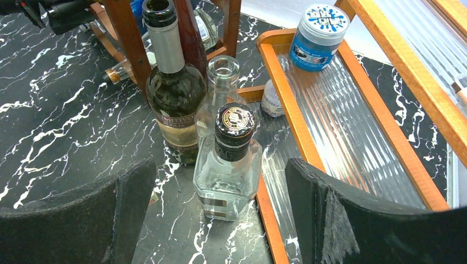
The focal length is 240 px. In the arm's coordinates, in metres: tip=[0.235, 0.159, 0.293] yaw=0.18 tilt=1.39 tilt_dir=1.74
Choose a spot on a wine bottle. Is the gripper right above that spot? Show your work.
Wine bottle: pixel (175, 85)
Where the gripper would land: (221, 228)
Error right in the picture ≈ -0.051 m
Error up in the picture ≈ 0.122 m
Picture right, in the arm's axes = (cos(yaw), sin(yaw)) = (cos(0.18), sin(0.18)) = (0.984, 0.179)
Picture up, in the arm's axes = (-sin(yaw), cos(yaw)) = (-0.179, 0.984)
Move = error right × picture right + error up × picture up = -0.051 × (0.984, 0.179) + 0.122 × (-0.179, 0.984) = (-0.072, 0.111) m
Goal = tip + move = (0.235, 0.159) + (-0.072, 0.111) = (0.163, 0.270) m
Distance to move = √((-0.072)² + 0.111²) = 0.132 m
Lined up (within 0.02 m)? 0.132 ≥ 0.02, so no
